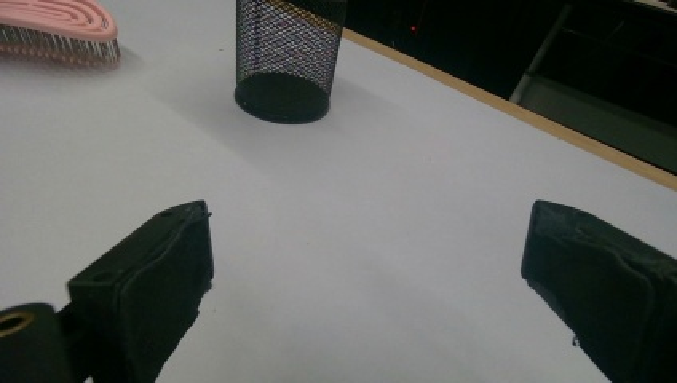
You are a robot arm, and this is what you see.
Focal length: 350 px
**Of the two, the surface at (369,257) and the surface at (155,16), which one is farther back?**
The surface at (155,16)

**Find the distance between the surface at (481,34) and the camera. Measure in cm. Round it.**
About 149 cm

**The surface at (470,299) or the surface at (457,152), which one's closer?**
The surface at (470,299)

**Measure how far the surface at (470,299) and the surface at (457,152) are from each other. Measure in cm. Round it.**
About 15 cm

